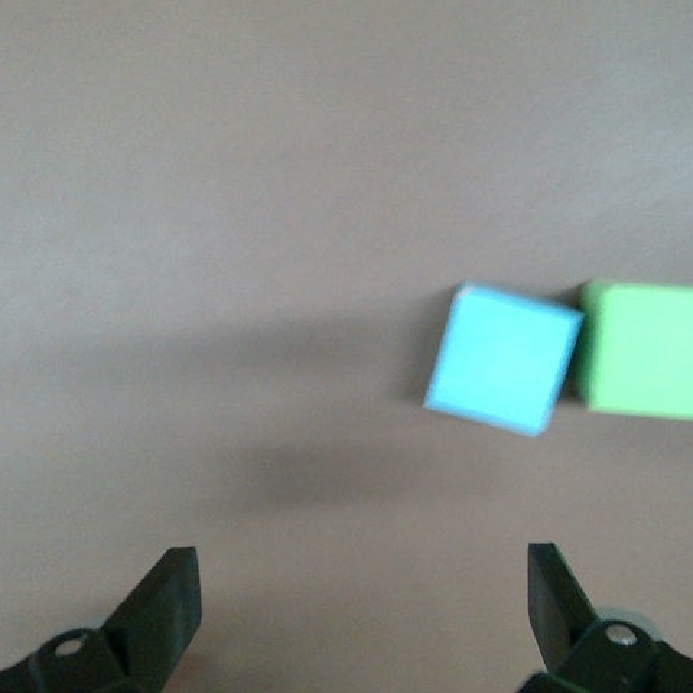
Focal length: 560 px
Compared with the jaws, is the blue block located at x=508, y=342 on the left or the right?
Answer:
right
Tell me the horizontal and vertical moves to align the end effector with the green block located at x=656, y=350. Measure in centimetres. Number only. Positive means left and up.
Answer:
[-13.1, 4.8]
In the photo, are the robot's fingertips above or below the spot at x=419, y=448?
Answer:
below
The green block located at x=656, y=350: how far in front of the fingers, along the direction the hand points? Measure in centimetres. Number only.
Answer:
10.2
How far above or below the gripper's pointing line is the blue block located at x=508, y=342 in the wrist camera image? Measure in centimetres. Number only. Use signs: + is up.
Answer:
5.0
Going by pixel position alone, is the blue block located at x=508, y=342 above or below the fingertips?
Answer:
above
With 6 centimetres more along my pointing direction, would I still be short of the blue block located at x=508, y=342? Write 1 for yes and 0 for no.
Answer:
1
